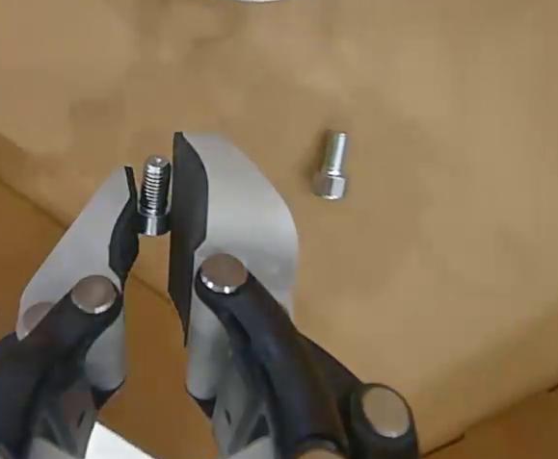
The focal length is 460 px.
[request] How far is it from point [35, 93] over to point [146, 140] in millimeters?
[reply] 44
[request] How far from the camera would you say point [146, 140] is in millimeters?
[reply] 162
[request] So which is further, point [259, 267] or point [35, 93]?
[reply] point [35, 93]
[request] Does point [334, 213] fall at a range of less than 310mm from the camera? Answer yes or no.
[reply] Yes
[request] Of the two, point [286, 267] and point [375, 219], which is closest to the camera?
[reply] point [286, 267]
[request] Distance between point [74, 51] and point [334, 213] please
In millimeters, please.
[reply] 113
